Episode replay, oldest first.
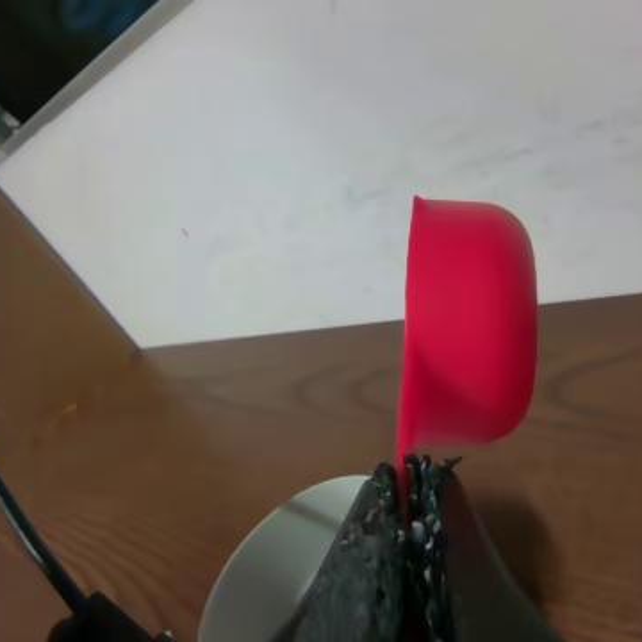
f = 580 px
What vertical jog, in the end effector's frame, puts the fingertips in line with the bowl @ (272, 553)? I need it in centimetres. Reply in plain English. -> Move 17.7 cm down.
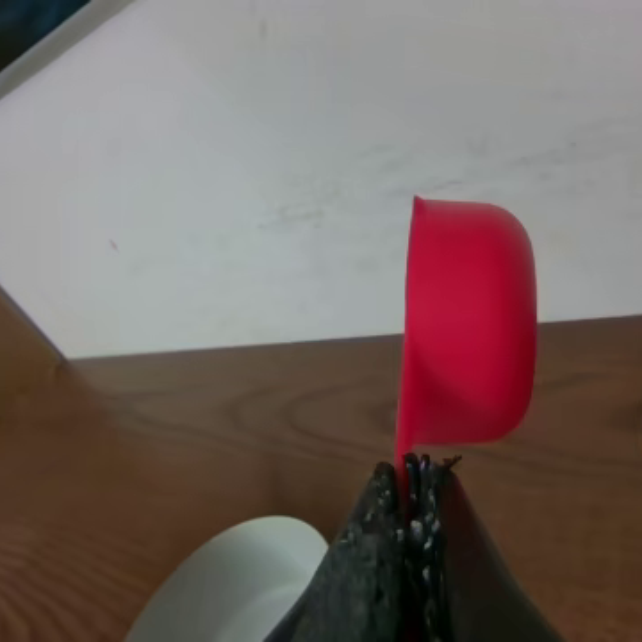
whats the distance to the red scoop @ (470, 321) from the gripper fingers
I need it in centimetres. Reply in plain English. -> I estimate 3.7 cm.
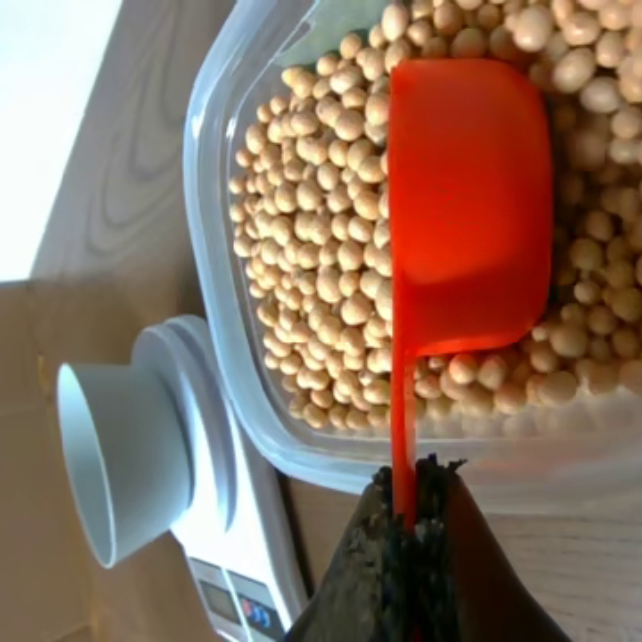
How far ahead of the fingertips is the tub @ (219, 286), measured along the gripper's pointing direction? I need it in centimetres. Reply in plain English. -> About 9.2 cm.
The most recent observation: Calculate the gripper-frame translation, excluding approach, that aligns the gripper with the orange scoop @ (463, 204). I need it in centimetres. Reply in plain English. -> Go 1.1 cm right and 4.7 cm up.
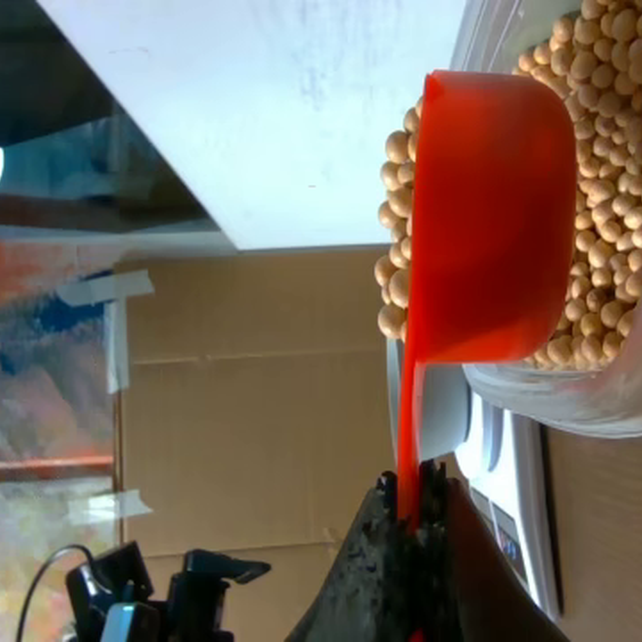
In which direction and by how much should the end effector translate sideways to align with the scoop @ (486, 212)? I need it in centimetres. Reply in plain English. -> That's 1.5 cm right.
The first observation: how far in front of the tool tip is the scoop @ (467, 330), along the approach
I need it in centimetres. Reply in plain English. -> 1.5 cm.
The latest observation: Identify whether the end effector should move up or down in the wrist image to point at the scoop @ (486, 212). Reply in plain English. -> Up in the wrist-cam view.
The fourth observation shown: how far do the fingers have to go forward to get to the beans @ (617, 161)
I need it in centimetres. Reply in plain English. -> Close to 9.3 cm.
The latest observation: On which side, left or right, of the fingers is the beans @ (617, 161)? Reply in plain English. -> Should be right.
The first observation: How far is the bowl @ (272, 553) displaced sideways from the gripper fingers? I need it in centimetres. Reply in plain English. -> Approximately 7.1 cm left.
